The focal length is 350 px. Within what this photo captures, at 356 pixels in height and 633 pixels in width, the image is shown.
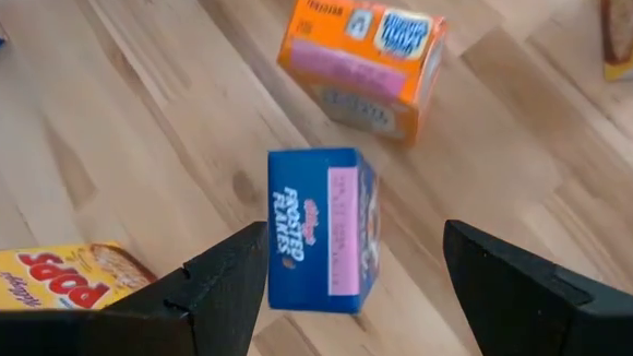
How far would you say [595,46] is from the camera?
0.245m

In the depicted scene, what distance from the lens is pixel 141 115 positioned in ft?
1.096

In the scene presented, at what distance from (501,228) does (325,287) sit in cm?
16.2

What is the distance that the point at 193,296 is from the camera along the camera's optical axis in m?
0.064

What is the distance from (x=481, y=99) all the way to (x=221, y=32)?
0.231 metres

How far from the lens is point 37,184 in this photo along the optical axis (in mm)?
357

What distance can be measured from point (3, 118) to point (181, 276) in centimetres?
43.4

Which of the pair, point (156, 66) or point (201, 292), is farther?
point (156, 66)

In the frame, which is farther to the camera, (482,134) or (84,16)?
(84,16)

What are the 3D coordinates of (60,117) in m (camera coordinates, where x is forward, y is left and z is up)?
(0.357, 0.255, 0.061)

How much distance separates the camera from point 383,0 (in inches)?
11.28

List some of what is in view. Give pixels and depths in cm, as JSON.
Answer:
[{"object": "blue cereal box", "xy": [321, 227], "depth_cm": 15.5}, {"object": "yellow box", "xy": [47, 277], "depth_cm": 23.7}, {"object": "orange-red box", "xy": [361, 66], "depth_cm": 15.7}]

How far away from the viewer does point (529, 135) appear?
251 mm

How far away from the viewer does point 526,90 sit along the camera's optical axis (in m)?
0.254

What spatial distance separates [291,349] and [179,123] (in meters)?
0.216

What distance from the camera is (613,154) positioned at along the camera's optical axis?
0.776 feet

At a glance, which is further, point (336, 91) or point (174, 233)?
point (174, 233)

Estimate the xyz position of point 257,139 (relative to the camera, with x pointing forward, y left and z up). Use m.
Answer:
(0.303, 0.050, 0.033)
